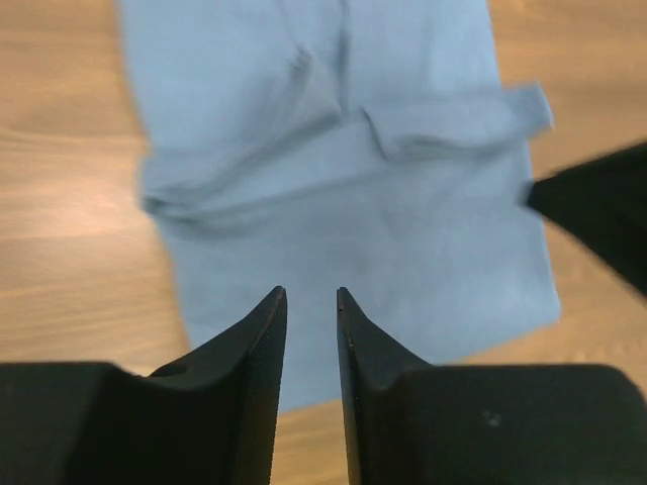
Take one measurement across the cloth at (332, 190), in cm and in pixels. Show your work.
True size: about 27.1 cm
Opposite edges: (147, 212), (530, 167)
Size in pixels = sqrt((530 - 147)^2 + (212 - 167)^2) = 386 px
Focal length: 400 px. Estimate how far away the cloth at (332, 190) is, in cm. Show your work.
Depth = focal length * true size / size in pixels = 400 * 27.1 / 386 = 28.1 cm
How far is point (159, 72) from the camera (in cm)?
23.1
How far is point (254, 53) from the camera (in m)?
0.24
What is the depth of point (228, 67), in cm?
23.6
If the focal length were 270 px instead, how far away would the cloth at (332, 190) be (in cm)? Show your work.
Depth = focal length * true size / size in pixels = 270 * 27.1 / 386 = 19.0 cm
